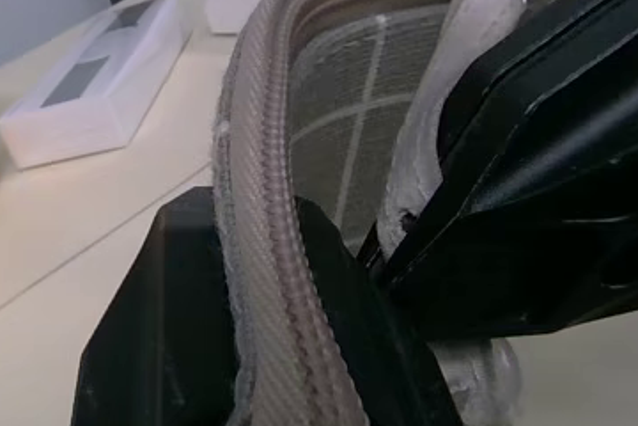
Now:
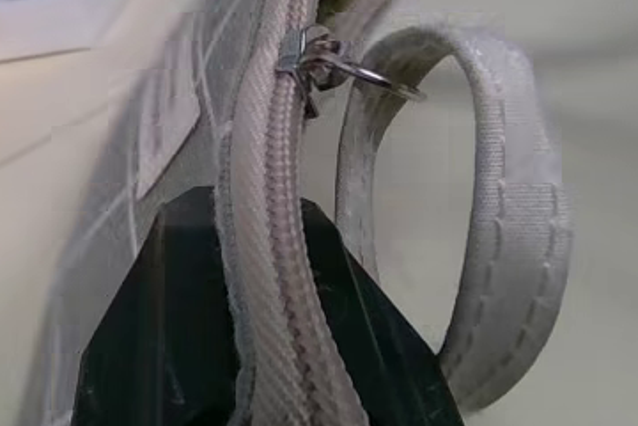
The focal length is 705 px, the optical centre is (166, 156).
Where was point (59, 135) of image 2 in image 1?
[98, 242]
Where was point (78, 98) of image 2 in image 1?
[115, 201]
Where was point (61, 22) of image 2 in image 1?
[94, 124]
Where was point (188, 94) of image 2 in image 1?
hidden
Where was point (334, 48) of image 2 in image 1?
on the gripper
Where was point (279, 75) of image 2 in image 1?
moved
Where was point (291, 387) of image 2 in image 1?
on the gripper
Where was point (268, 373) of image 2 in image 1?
on the gripper
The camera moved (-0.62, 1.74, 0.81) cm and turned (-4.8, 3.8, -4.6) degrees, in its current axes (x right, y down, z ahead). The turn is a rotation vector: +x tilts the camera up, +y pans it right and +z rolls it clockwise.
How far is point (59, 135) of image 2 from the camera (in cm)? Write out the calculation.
Match in image 1: (98, 242)
Lens distortion: small
Corrected for the turn = (98, 242) rotated by (4.8, -3.8, 4.6) degrees = (47, 175)
Parallax in y = 175 - 135 = 40 px
Pixels from centre = 175 - 156 = 19 px
Depth = (focal length × move down - pixels from centre × move ahead) / parallax = (705 × 1.74 - 19 × 0.81) / 40 = (1226.7 - 15.39) / 40 = 1211.31 / 40 = 30.3 cm
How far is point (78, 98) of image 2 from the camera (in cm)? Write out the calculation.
Match in image 1: (115, 201)
Lens distortion: small
Corrected for the turn = (115, 201) rotated by (4.8, -3.8, 4.6) degrees = (67, 136)
Parallax in y = 136 - 98 = 38 px
Pixels from centre = 136 - 156 = -20 px
Depth = (focal length × move down - pixels from centre × move ahead) / parallax = (705 × 1.74 - (-20) × 0.81) / 38 = (1226.7 - (-16.2)) / 38 = 1242.9 / 38 = 32.7 cm
